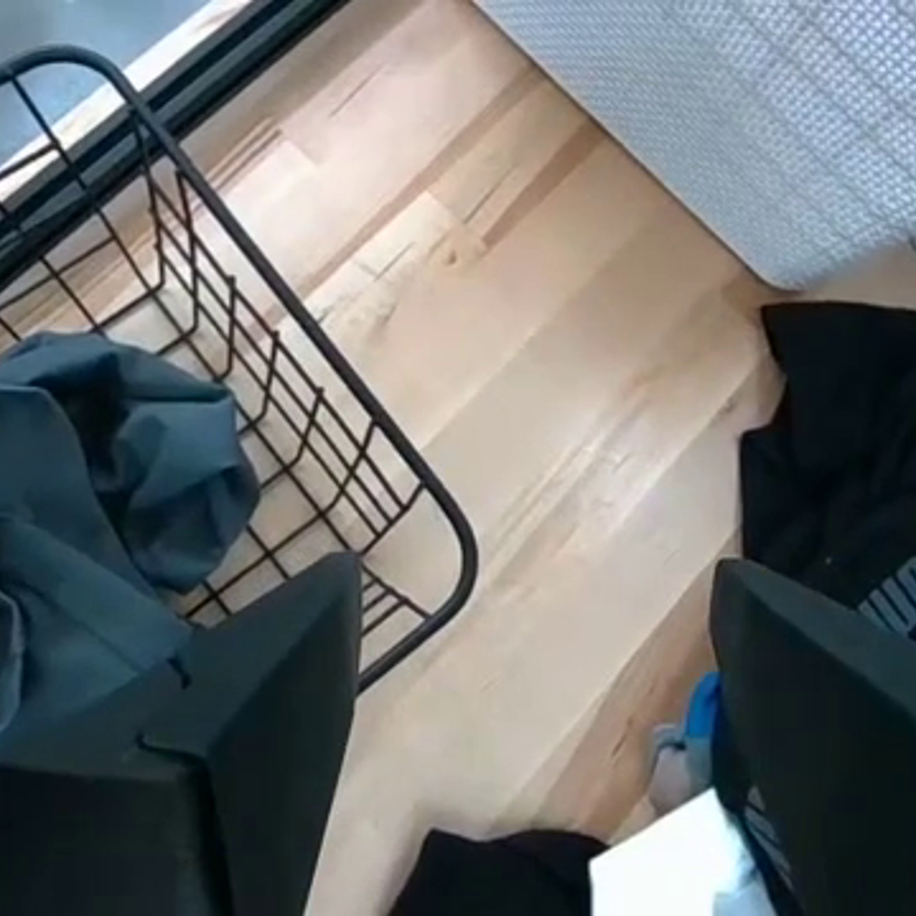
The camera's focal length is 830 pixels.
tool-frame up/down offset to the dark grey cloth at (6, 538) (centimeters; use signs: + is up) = -5.0
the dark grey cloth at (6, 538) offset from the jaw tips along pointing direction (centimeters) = 12.8
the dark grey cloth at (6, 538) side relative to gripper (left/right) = left
